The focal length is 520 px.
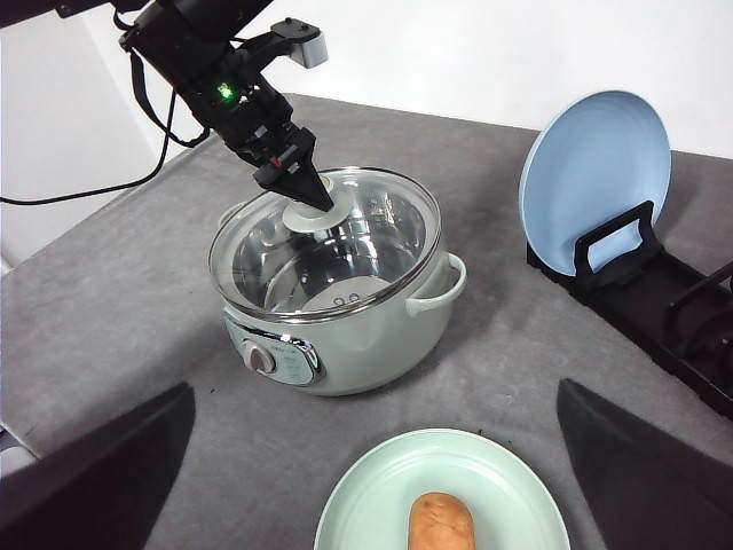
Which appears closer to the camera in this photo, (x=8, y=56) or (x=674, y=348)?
(x=674, y=348)

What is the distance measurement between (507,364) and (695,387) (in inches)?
6.67

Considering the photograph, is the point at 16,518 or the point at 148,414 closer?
the point at 16,518

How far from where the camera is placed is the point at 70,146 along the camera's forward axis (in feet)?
4.672

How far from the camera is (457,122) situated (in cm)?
91.7

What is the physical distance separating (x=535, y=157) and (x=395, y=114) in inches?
19.90

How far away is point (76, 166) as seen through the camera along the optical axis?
145.6 centimetres

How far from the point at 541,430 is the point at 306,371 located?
0.744ft

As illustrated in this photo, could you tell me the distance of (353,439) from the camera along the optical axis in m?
0.514

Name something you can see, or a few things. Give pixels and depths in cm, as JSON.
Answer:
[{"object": "green plate", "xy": [367, 504], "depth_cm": 45.8}, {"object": "potato", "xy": [441, 521], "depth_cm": 39.6}, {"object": "black dish rack", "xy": [676, 311], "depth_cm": 48.2}, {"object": "blue plate", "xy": [596, 177], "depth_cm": 58.3}, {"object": "table", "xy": [150, 298], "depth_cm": 72.1}, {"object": "steamer", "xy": [345, 332], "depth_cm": 46.2}]

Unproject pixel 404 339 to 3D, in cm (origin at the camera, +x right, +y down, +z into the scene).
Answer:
(2.7, 6.3, 49.6)

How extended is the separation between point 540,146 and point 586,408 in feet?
1.532

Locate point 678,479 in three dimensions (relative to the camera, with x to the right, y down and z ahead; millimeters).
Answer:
(44, 30, 75)

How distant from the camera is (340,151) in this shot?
916mm

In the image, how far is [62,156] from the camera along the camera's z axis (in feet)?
4.644

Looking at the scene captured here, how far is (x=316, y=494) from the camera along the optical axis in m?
0.481

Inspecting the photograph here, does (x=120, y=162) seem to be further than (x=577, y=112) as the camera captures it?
Yes

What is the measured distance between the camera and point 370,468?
1.546 ft
